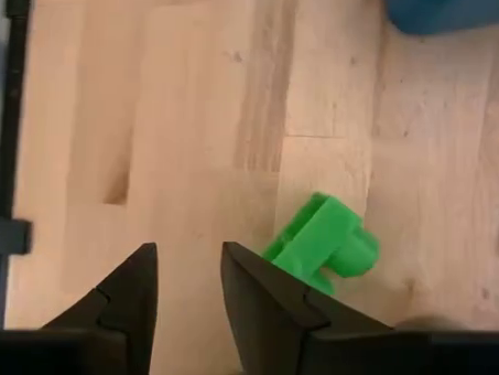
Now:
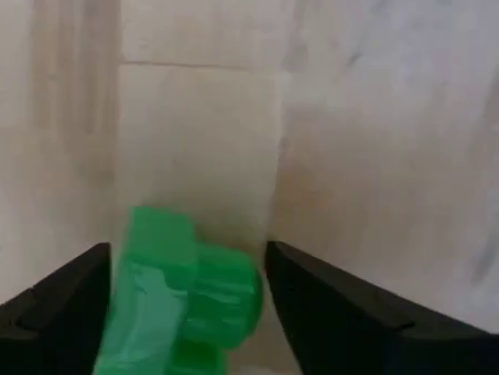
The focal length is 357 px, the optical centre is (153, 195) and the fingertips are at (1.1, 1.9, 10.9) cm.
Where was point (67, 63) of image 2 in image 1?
[256, 136]
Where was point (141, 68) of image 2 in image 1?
[295, 138]
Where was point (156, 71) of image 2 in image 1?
[303, 139]
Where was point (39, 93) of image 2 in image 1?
[242, 150]
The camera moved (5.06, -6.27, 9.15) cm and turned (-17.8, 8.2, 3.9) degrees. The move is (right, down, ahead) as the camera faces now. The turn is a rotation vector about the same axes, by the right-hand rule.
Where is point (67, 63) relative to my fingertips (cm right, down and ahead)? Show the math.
Same point in image 1: (256, 136)
Lens distortion: small
With the camera's turn undone = (256, 136) rotated by (17.8, -8.2, -3.9) degrees = (202, 10)
Parallax in x = 202 − 67 = 135 px
Pixels from centre = 202 − 153 = 49 px
Depth = (focal length × move right − pixels from centre × move ahead) / parallax = (357 × 5.06 − 49 × 9.15) / 135 = (1806.42 − 448.35) / 135 = 1358.07 / 135 = 10.1 cm
Right of the camera = (x − centre x) × depth / focal length = (67 − 153) × 10.1 / 357 = -2.4 cm
Down from the camera = (y − centre y) × depth / focal length = (63 − 195) × 10.1 / 357 = -3.7 cm
From the fingertips = (right, down, depth) − fingertips = (-2.4, -3.7, 10.1) − (1.1, 1.9, 10.9) = (-3.5, -5.6, -0.8) cm
Is that point where the fingertips would close? no
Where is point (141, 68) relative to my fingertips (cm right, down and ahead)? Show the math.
Same point in image 1: (295, 138)
Lens distortion: small
With the camera's turn undone = (295, 138) rotated by (17.8, -8.2, -3.9) degrees = (242, 11)
Parallax in x = 242 − 141 = 101 px
Pixels from centre = 242 − 153 = 89 px
Depth = (focal length × move right − pixels from centre × move ahead) / parallax = (357 × 5.06 − 89 × 9.15) / 101 = (1806.42 − 814.35) / 101 = 992.07 / 101 = 9.8 cm
Right of the camera = (x − centre x) × depth / focal length = (141 − 153) × 9.8 / 357 = -0.3 cm
Down from the camera = (y − centre y) × depth / focal length = (68 − 195) × 9.8 / 357 = -3.5 cm
From the fingertips = (right, down, depth) − fingertips = (-0.3, -3.5, 9.8) − (1.1, 1.9, 10.9) = (-1.4, -5.4, -1.1) cm
Is that point where the fingertips would close? no
